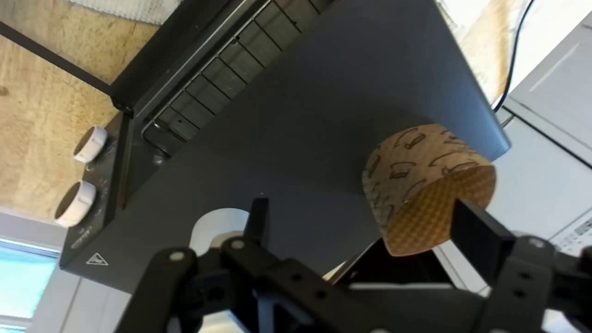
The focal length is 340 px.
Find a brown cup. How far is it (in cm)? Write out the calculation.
Position in the image: (421, 182)
Edges: (370, 208), (489, 161)
Apparent size = √((489 - 370)² + (208 - 161)²) = 128 px
Physical size ≈ 8.4 cm
Depth = focal length × physical size / apparent size = 340 × 8.4 / 128 = 22.3 cm
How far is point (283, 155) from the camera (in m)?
0.255
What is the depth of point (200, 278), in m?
0.108
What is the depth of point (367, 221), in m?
0.319
